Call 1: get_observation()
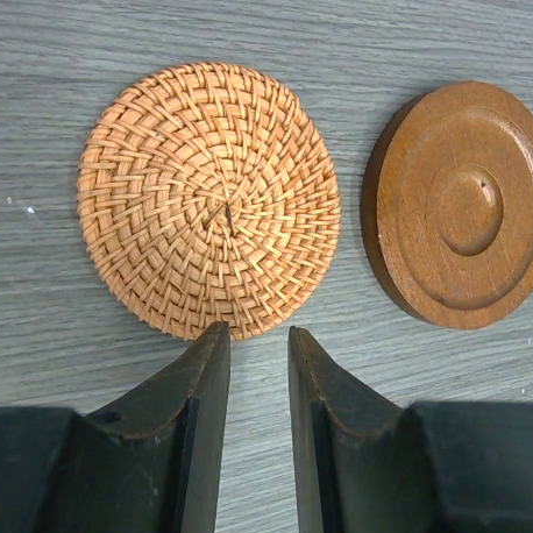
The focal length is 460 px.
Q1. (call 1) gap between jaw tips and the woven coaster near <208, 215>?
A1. ~4.5 centimeters

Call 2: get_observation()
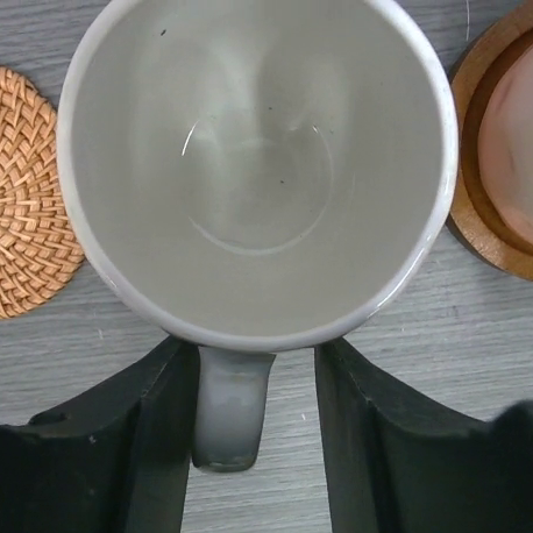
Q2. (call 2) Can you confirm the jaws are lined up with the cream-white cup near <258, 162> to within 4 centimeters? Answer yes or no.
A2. yes

